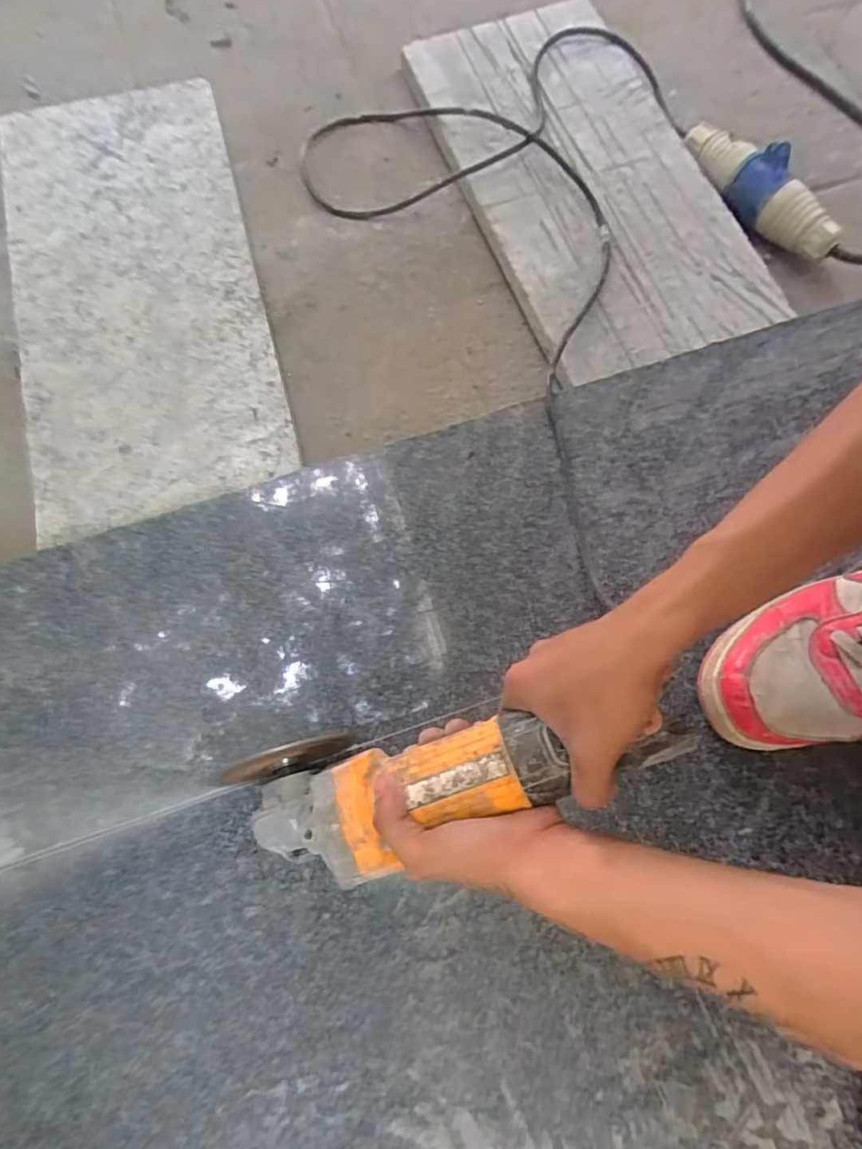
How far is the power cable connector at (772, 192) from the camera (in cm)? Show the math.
Edges: (711, 127), (810, 262)
Physical size ≈ 17.0 cm
Size in the image = √((810 - 711)² + (262 - 127)²) = 167 px
Focal length ≈ 570 px
Depth = focal length · physical size / size in the image = 570 · 17.0 / 167 = 58.0 cm
